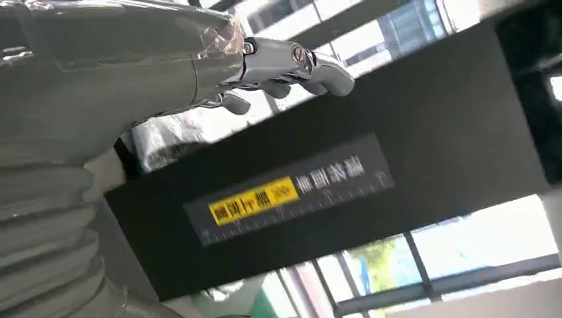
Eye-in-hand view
Length of the straight line joining the surface at (490, 97) and the post located at (397, 132)? Tell me briefly.
~65 mm
At what distance from the camera does the post located at (397, 132) appear? Tell me briefly.
Somewhere near 215 mm.
Taking the surface at (221, 150) as the reference, how far behind it is the surface at (344, 24) in depth? Tell me briefly.
Around 1375 mm, I think.
Range to the surface at (350, 140)? Tell me briefly.
Estimated at 225 mm.
